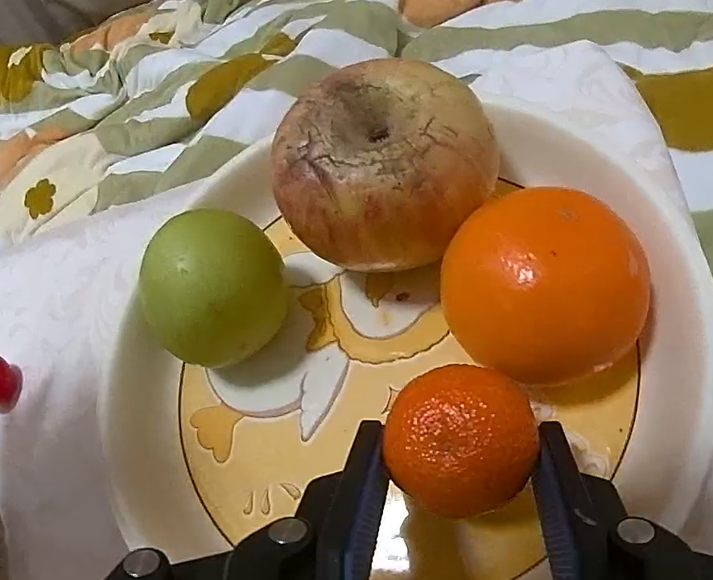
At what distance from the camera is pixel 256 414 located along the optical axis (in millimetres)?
168

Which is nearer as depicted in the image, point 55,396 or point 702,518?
point 702,518

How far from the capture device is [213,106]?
626 mm

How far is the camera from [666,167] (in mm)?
159

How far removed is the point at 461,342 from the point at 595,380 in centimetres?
4.3

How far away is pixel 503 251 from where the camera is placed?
0.396 ft

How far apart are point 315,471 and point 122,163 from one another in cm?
66.1

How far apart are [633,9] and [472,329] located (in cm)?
62.8

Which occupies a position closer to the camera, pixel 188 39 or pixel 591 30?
pixel 591 30

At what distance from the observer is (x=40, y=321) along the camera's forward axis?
0.827 ft

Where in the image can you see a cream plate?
(690,279)

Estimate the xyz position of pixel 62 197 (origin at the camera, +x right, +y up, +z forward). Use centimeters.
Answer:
(-47.4, 14.6, 67.4)

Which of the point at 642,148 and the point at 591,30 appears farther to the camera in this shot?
the point at 591,30

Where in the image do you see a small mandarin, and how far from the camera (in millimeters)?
(460, 441), 98 millimeters

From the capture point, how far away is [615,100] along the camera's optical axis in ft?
0.607

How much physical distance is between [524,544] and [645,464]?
0.131ft

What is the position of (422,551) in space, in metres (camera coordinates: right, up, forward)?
(0.016, -0.074, 0.126)

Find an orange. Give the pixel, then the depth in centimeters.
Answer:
(545, 283), 11.3 centimeters

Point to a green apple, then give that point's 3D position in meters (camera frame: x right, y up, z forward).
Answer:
(211,287), at (-0.044, 0.001, 0.144)

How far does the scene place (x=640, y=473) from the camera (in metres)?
0.107

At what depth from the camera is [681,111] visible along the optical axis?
311 millimetres

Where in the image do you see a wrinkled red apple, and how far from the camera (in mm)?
(384, 163), 132 mm
